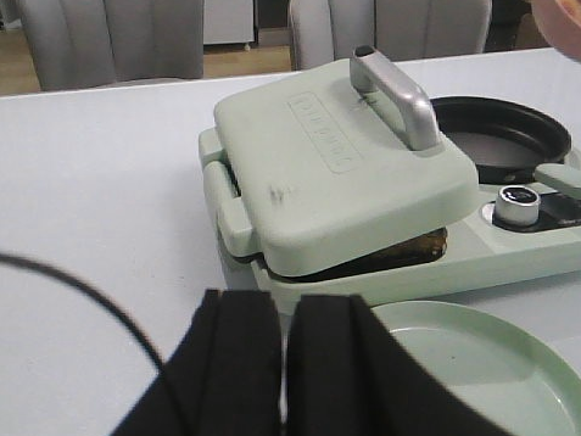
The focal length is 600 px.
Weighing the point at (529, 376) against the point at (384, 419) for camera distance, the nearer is the point at (384, 419).
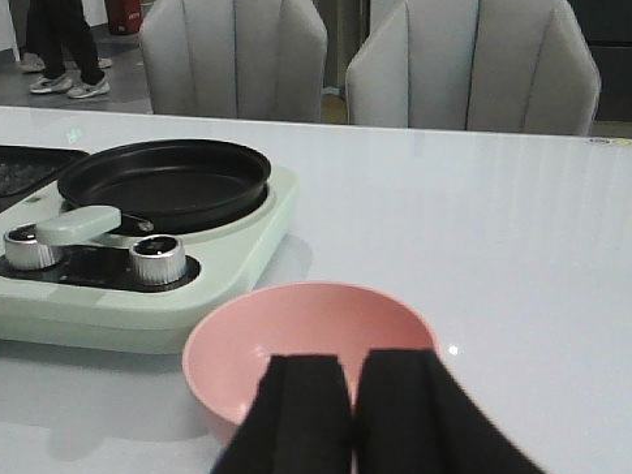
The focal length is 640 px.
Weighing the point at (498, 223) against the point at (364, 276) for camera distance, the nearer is the point at (364, 276).
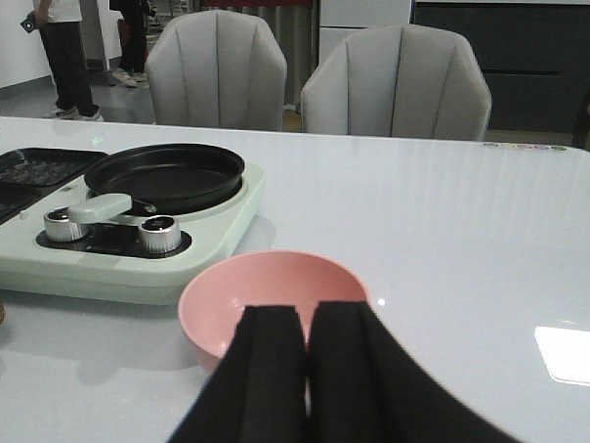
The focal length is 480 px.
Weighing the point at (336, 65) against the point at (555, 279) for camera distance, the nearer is the point at (555, 279).
